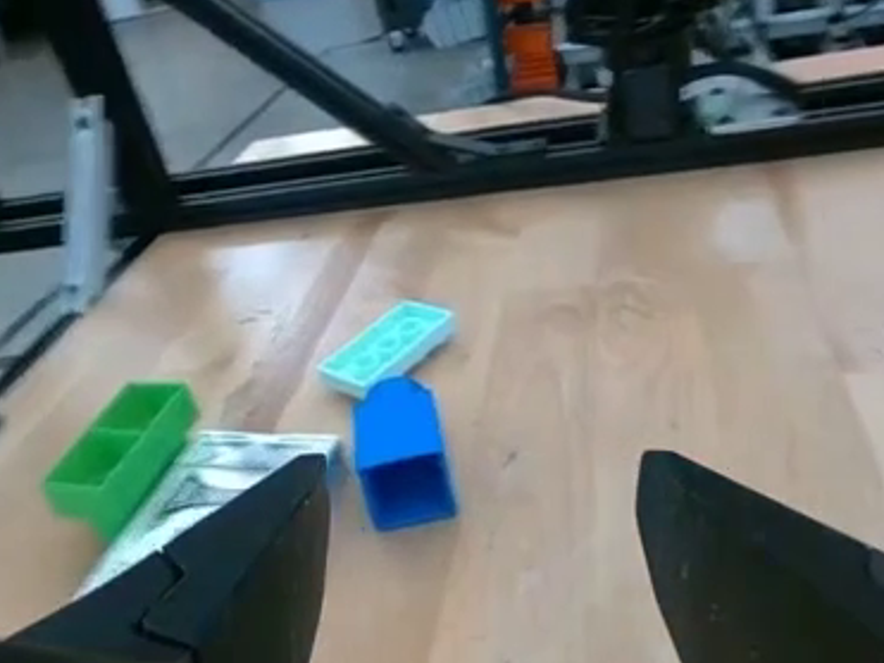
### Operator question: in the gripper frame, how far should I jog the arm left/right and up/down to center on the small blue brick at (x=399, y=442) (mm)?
14 mm to the left; 70 mm down

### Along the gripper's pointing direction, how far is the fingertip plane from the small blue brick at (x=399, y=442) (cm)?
14.6 cm

